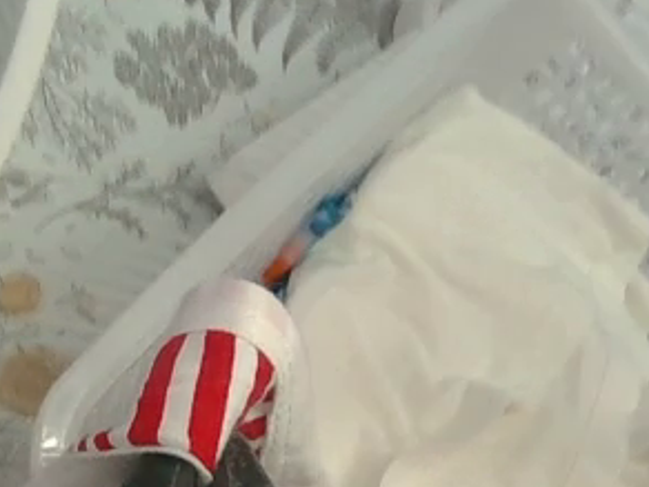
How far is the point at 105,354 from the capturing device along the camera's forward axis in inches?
10.64

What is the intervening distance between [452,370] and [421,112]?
0.428 feet

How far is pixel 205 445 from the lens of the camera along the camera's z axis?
0.402 feet

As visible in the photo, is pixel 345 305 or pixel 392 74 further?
pixel 345 305

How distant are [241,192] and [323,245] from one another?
0.044 metres

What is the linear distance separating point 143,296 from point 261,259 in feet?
0.265

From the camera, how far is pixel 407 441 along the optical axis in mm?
385

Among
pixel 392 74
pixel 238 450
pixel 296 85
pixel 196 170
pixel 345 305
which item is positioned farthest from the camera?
pixel 296 85

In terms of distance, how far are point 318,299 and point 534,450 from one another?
0.120m

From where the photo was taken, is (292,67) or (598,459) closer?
(598,459)

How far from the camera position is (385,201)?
0.414 metres

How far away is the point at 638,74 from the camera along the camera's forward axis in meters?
0.442

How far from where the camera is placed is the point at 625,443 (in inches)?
16.20

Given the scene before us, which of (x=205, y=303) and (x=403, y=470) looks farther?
(x=403, y=470)

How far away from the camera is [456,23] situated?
1.272 ft

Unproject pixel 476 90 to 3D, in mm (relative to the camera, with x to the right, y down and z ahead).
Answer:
(76, -77, 471)

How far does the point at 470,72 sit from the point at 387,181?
0.272ft

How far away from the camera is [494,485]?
1.284 ft

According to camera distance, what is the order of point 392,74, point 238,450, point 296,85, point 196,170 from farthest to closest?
point 296,85 > point 196,170 > point 392,74 > point 238,450

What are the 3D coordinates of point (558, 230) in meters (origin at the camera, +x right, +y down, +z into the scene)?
(0.118, -0.005, 0.464)

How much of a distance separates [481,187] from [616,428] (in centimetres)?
12.9

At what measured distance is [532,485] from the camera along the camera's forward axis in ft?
1.297

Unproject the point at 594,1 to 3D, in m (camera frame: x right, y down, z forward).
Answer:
(0.123, -0.111, 0.436)
